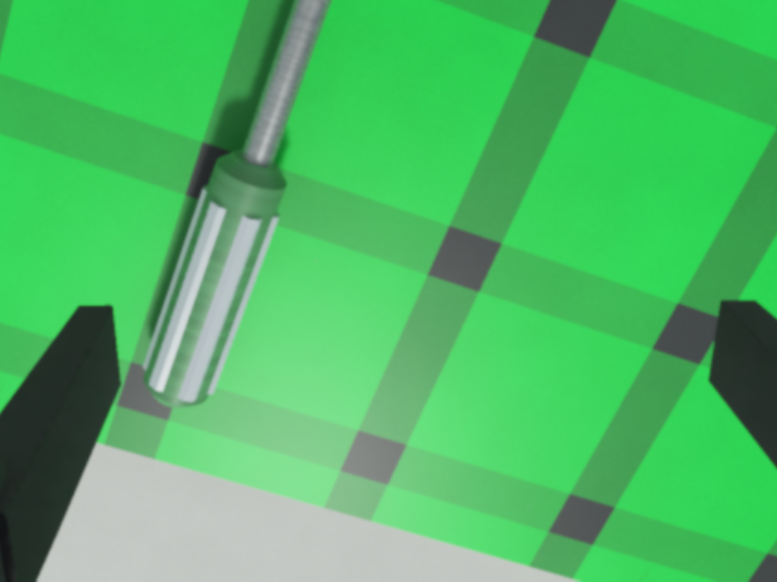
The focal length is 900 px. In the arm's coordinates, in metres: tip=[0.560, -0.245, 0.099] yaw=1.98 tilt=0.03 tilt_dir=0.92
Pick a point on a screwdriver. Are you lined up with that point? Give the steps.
Screwdriver: pixel (249, 181)
Spot straight below the gripper: (382, 190)
Offset right in the picture: about -0.029 m
Offset up in the picture: about 0.009 m
Picture right, in the arm's axes = (cos(yaw), sin(yaw)) = (cos(1.98), sin(1.98)) = (-0.398, 0.917)
Picture up, in the arm's axes = (-sin(yaw), cos(yaw)) = (-0.917, -0.398)
Move = offset right * picture right + offset up * picture up = -0.029 * (-0.398, 0.917) + 0.009 * (-0.917, -0.398) = (0.003, -0.030) m
New position = tip + move = (0.560, -0.245) + (0.003, -0.030) = (0.563, -0.275) m
Distance to move = sqrt(0.003^2 + (-0.030)^2) = 0.030 m
Lined up (within 0.02 m)? 0.030 >= 0.02, so no
